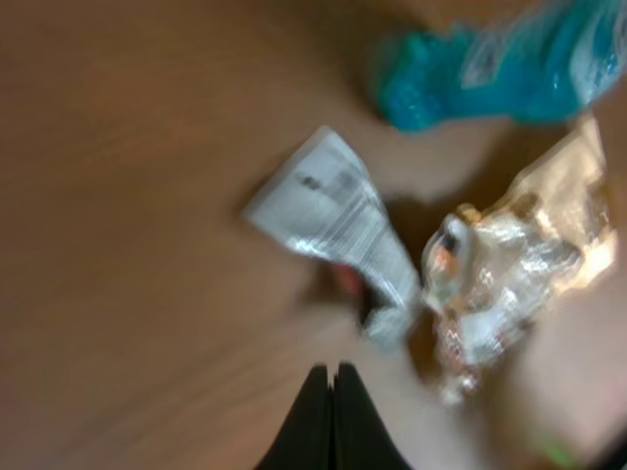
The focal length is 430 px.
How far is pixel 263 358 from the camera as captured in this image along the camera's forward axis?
0.275 meters

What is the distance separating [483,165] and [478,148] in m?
0.014

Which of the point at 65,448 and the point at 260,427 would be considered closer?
the point at 65,448

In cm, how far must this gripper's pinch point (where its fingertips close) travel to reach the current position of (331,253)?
15.7

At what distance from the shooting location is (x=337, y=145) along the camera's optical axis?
269 mm

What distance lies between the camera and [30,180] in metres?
0.213

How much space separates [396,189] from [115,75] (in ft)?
0.601

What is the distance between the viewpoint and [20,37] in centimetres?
20.3

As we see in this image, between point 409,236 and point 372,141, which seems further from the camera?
point 409,236

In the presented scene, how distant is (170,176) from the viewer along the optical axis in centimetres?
23.8

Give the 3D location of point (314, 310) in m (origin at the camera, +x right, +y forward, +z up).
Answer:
(0.001, 0.285, -0.050)

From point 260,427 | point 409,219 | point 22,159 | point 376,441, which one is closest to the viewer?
point 376,441

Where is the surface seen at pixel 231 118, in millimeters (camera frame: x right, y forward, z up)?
(-46, 246, 67)

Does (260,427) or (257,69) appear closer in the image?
(257,69)

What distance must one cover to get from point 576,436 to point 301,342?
1.162 feet

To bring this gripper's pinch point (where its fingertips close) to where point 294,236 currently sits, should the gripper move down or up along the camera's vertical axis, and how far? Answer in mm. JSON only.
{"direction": "up", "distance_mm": 33}

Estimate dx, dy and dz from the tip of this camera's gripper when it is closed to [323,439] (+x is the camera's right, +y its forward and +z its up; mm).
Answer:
(-3, -32, 4)

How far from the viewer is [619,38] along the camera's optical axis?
0.152 m

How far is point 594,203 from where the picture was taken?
33.1 centimetres

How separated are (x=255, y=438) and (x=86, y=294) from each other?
0.462 feet

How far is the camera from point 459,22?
0.296m

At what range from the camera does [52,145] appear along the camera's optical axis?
0.215 metres

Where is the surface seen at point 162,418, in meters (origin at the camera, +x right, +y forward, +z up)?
(-0.089, 0.256, -0.109)

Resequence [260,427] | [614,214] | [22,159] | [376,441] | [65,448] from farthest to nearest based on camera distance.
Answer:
[614,214]
[260,427]
[65,448]
[22,159]
[376,441]

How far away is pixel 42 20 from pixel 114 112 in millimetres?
49

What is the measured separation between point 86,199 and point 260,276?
10.4cm

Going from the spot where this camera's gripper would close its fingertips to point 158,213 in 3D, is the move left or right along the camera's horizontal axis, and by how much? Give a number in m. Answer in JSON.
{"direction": "left", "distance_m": 0.089}
